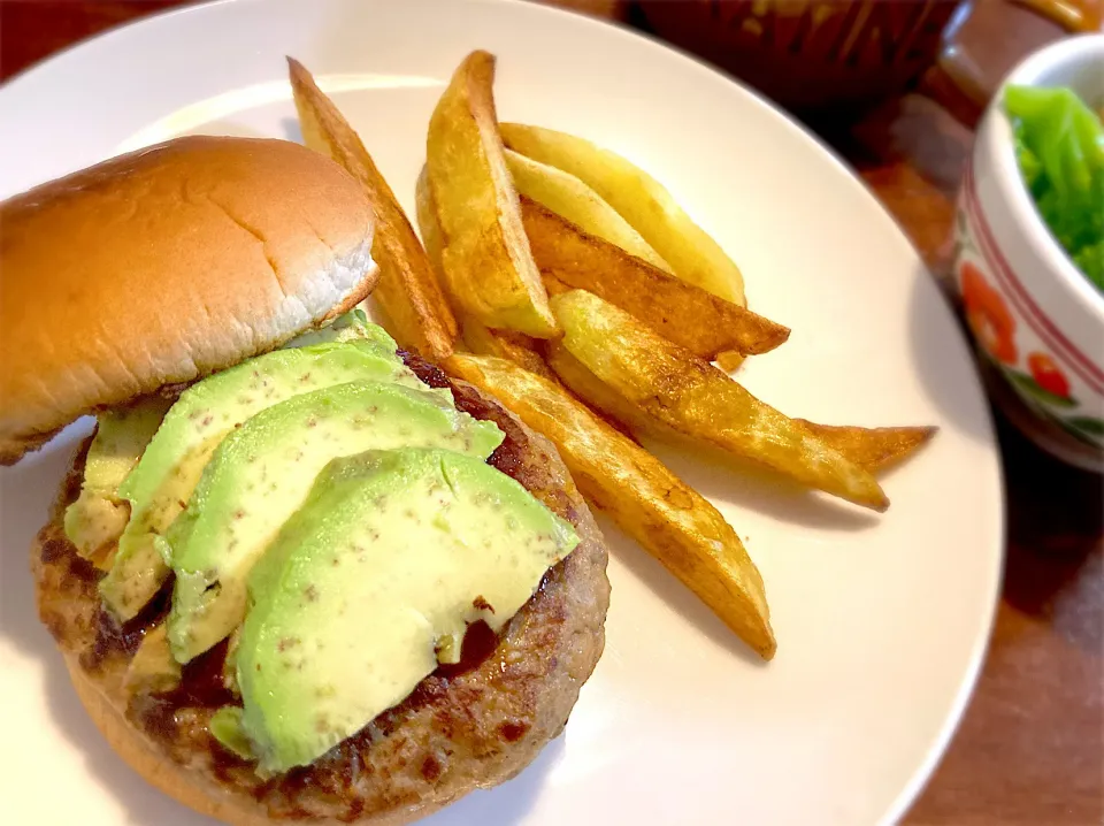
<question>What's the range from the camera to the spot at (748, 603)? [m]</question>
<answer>0.223 m</answer>
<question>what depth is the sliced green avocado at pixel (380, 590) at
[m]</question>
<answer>0.177 m</answer>
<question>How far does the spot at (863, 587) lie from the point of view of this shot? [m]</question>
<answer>0.248 m</answer>
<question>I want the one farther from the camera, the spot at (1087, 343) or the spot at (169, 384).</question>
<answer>The spot at (1087, 343)</answer>
